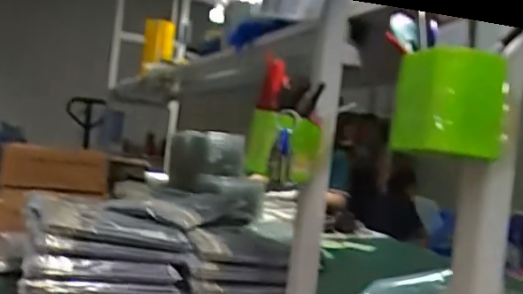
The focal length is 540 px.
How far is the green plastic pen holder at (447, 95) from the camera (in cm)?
44.8
